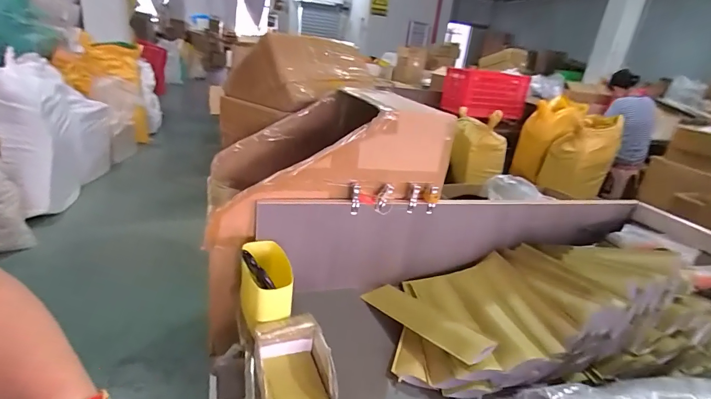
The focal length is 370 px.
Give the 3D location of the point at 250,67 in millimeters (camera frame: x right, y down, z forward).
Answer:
(-333, -419, 1174)

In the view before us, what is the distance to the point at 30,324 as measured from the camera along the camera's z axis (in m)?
0.31

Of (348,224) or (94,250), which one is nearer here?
(348,224)

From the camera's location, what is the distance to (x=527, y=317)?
2.133 ft

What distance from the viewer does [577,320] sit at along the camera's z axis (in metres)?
0.61

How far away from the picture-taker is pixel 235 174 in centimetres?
101.9

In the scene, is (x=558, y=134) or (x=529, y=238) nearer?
(x=529, y=238)

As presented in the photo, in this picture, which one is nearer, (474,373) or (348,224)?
(474,373)

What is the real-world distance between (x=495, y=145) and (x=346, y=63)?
56.17 inches

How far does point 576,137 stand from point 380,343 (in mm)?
2338

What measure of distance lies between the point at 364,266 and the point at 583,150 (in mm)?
2251

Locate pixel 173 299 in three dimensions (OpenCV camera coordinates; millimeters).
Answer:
(-1018, 561, 2080)

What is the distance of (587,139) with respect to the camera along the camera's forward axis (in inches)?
95.55

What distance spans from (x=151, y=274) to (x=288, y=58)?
162.9 cm

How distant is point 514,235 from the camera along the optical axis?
853 millimetres

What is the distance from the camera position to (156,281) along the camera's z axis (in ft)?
6.84

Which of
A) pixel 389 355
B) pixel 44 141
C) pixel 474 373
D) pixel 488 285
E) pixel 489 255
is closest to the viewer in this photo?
pixel 474 373

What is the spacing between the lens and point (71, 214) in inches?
87.36

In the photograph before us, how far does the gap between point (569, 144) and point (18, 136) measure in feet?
10.85

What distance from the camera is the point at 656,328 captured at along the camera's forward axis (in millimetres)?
623

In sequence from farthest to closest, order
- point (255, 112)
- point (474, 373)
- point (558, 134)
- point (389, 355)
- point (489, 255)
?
point (558, 134) > point (255, 112) > point (489, 255) > point (389, 355) > point (474, 373)

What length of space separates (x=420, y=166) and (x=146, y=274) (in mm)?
1919

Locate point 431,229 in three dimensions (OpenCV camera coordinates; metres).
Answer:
(0.163, 0.064, 0.795)
